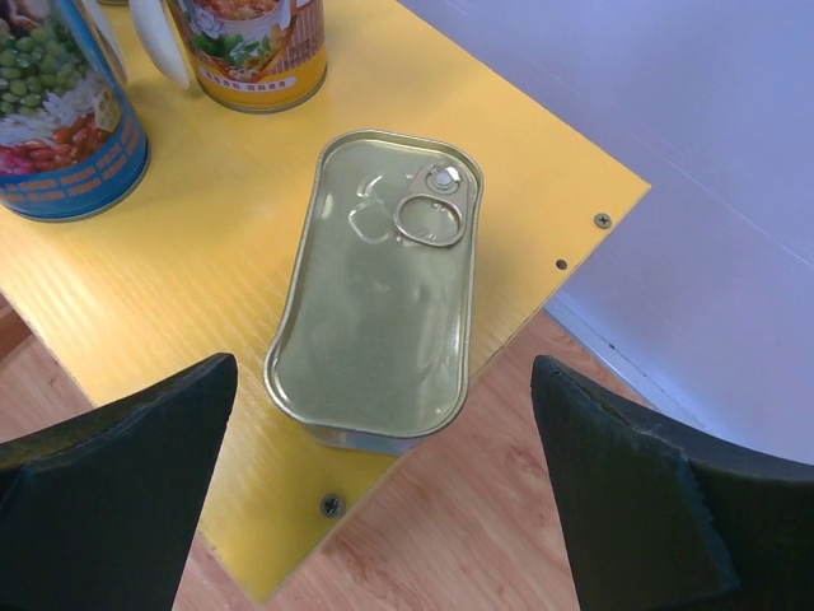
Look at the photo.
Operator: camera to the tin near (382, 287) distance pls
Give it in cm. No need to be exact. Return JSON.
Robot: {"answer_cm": 15}
